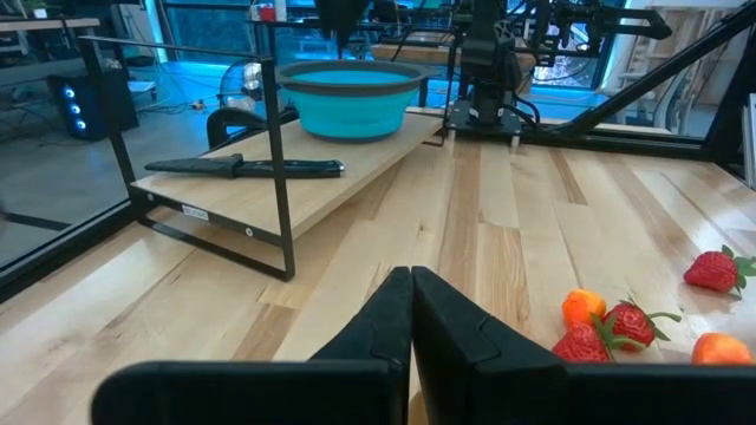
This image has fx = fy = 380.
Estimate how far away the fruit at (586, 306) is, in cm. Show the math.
Actual size ≈ 3.0 cm
Edges: (562, 310), (605, 303)
Size in pixels = √((605 - 562)² + (310 - 303)²) = 44 px
Depth = focal length · actual size / size in pixels = 380 · 3.0 / 44 = 25.9 cm
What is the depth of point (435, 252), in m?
0.374
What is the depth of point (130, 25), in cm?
373.7
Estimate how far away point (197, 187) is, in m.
0.379
